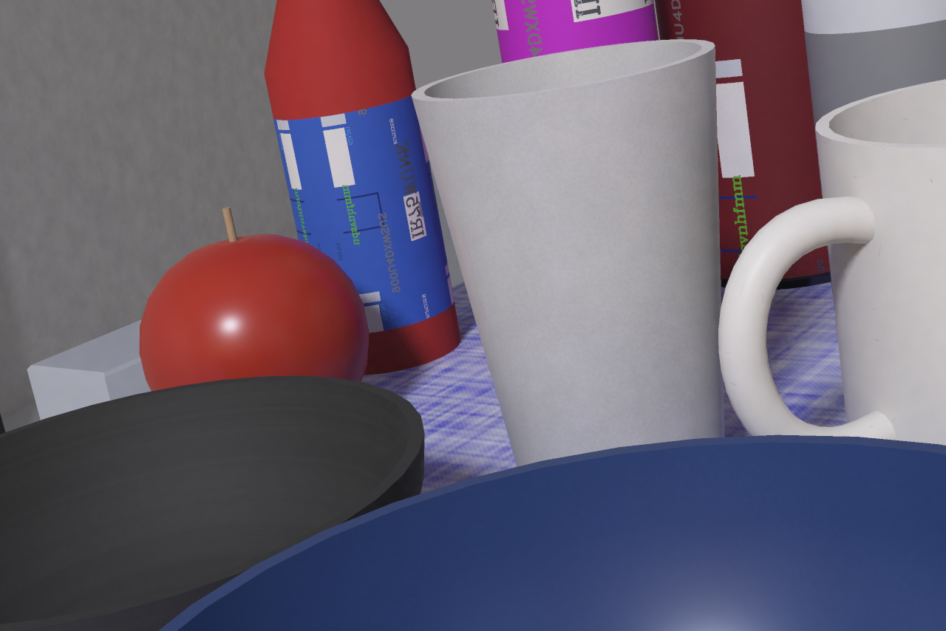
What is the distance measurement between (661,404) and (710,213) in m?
0.045

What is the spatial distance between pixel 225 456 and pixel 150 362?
0.250ft

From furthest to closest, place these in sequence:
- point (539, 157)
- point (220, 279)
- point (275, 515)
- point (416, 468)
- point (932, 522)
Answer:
point (220, 279)
point (275, 515)
point (539, 157)
point (416, 468)
point (932, 522)

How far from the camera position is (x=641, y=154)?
31.4 cm

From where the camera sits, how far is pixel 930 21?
39.9 centimetres

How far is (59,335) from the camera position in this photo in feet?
12.930

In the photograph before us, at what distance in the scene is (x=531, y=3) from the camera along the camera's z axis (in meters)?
0.468

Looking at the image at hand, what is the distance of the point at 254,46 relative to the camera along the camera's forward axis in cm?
506.2

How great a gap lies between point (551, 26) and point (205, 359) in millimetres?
155

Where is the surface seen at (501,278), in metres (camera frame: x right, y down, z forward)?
(0.006, -0.008, 0.330)

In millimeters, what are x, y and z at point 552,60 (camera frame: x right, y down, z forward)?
(20, -65, 371)

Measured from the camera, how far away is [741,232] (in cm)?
51.2

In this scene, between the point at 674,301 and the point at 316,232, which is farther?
the point at 316,232

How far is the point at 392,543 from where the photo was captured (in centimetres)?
23.0

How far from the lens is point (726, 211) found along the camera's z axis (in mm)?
513

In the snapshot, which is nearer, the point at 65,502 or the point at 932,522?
the point at 932,522

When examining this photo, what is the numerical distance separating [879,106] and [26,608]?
0.769 feet
